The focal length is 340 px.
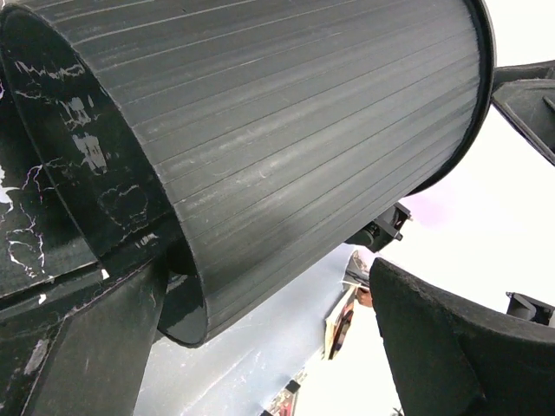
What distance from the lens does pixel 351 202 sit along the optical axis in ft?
0.552

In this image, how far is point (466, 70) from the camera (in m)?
0.212

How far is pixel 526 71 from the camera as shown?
26.9cm

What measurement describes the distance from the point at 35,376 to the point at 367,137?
0.151 metres

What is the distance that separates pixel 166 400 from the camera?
17.34 inches

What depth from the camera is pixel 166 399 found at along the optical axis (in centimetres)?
44.0

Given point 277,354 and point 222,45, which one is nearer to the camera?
point 222,45

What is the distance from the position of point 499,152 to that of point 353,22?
2.111 feet

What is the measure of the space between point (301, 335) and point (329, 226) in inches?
26.68

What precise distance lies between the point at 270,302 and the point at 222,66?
51.5cm

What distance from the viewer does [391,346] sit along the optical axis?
119 millimetres

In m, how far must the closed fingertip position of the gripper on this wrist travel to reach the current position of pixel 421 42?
0.146

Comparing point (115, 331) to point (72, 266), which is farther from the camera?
point (72, 266)

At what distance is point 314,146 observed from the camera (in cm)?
14.5

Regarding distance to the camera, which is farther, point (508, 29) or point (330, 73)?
point (508, 29)

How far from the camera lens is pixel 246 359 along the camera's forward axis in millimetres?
588

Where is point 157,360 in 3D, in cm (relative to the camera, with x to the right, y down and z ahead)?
(-13.5, 17.7, 40.0)

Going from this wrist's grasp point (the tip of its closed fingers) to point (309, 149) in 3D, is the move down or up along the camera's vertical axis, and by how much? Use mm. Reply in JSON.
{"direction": "up", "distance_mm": 44}

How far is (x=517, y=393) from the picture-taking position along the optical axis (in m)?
0.061

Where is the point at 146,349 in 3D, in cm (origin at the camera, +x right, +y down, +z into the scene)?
(-4.6, 5.1, 12.4)

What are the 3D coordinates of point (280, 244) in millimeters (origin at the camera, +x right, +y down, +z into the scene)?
(4, 15, 146)

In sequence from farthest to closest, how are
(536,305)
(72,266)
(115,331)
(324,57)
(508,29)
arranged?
1. (508,29)
2. (536,305)
3. (72,266)
4. (324,57)
5. (115,331)

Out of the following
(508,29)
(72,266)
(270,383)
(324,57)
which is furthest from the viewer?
(270,383)

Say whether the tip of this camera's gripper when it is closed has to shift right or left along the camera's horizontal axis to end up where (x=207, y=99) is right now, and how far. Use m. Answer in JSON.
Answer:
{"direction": "left", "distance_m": 0.020}

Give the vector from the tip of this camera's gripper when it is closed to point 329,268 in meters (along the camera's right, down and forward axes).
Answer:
(0.134, 0.114, 0.630)

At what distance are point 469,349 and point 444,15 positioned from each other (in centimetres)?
20.4

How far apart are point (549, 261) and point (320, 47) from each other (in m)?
0.738
